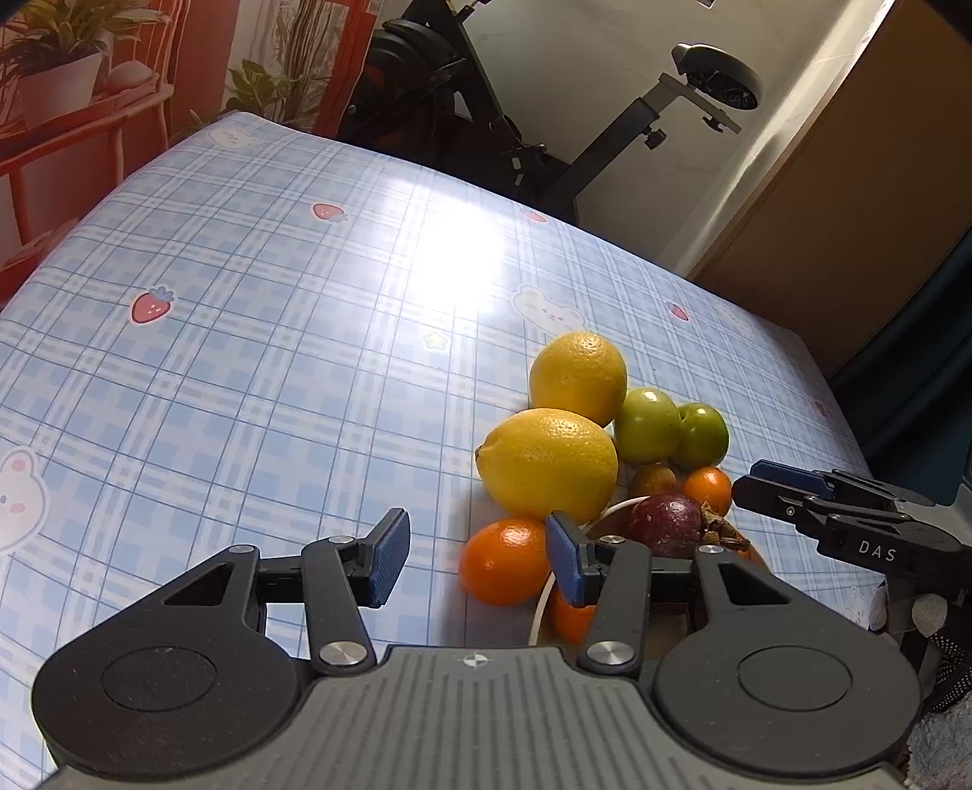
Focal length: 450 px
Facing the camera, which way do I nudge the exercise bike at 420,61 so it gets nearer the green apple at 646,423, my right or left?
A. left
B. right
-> A.
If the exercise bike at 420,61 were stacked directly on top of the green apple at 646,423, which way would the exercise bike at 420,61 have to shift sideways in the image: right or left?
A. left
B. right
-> B.
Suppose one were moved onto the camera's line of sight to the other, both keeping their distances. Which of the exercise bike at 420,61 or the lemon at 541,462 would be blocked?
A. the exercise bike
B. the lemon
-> A.
